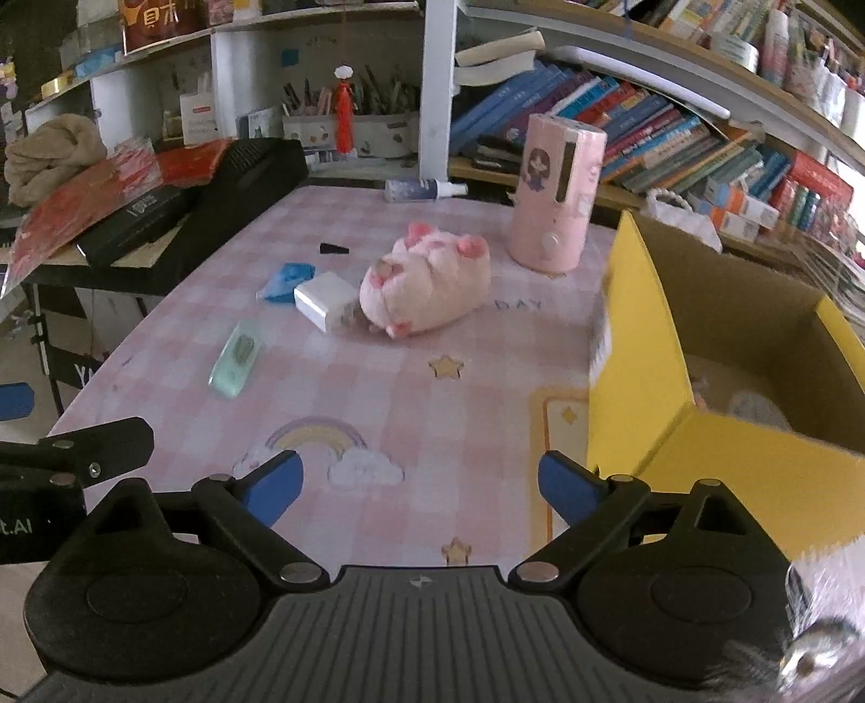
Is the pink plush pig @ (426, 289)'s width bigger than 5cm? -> Yep.
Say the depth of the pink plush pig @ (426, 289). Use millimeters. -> 298mm.
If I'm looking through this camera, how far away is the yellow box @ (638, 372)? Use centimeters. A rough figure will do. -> 19cm.
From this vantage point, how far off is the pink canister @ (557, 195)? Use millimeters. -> 364mm.
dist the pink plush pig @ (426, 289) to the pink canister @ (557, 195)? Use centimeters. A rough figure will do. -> 19cm.
